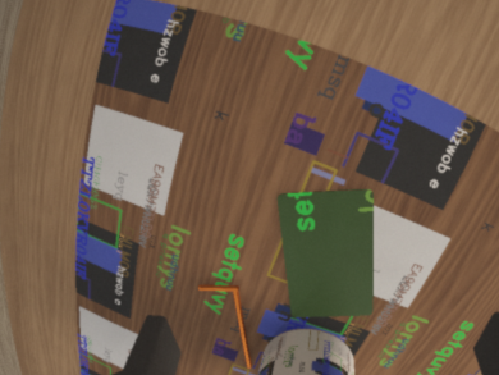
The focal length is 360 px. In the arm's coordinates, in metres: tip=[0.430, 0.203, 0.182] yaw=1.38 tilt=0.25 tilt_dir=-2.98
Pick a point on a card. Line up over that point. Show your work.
Card: at (329, 251)
Going straight down, the gripper lands at: (335, 223)
Gap right in the picture ≈ -0.003 m
Gap up in the picture ≈ -0.018 m
Picture right, in the arm's axes = (cos(yaw), sin(yaw)) = (cos(1.38), sin(1.38)) = (0.190, 0.982)
Picture up, in the arm's axes = (-sin(yaw), cos(yaw)) = (-0.982, 0.190)
Move = gap right · picture right + gap up · picture up = -0.003 · (0.190, 0.982) + (-0.018) · (-0.982, 0.190) = (0.017, -0.006) m
New position = tip + move = (0.430, 0.203) + (0.017, -0.006) = (0.447, 0.197) m
Distance to move = √(0.017² + (-0.006)²) = 0.018 m
Lined up before the move (within 0.02 m)? 0.018 < 0.02, so yes
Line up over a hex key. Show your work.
Hex key: at (238, 314)
Going straight down, the gripper lands at: (335, 223)
Gap right in the picture ≈ -0.061 m
Gap up in the picture ≈ -0.067 m
Picture right, in the arm's axes = (cos(yaw), sin(yaw)) = (cos(1.38), sin(1.38)) = (0.190, 0.982)
Picture up, in the arm's axes = (-sin(yaw), cos(yaw)) = (-0.982, 0.190)
Move = gap right · picture right + gap up · picture up = -0.061 · (0.190, 0.982) + (-0.067) · (-0.982, 0.190) = (0.054, -0.073) m
New position = tip + move = (0.430, 0.203) + (0.054, -0.073) = (0.484, 0.130) m
Distance to move = √(0.054² + (-0.073)²) = 0.091 m
Lined up before the move (within 0.02 m)? 0.091 ≥ 0.02, so no
